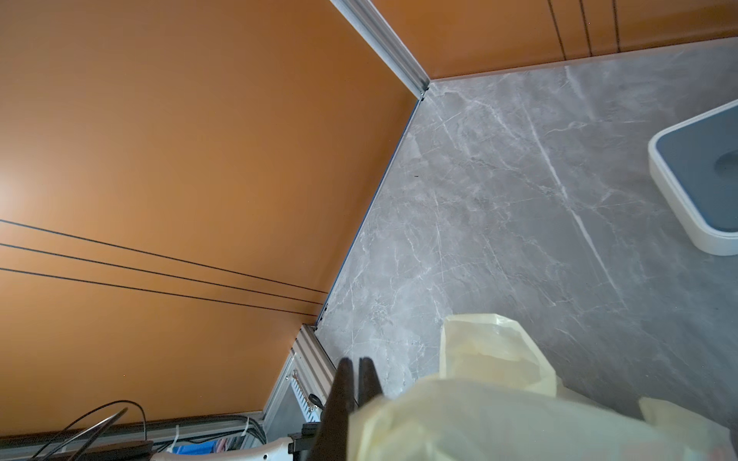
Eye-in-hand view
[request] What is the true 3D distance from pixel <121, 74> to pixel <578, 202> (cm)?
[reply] approx. 72.5 cm
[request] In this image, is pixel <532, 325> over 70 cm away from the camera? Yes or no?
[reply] no
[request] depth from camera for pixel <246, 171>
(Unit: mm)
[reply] approx. 558 mm
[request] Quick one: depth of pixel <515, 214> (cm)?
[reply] approx. 42.7 cm
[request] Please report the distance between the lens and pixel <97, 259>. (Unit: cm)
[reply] approx. 46.5 cm
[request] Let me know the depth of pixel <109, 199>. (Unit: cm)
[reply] approx. 45.1 cm
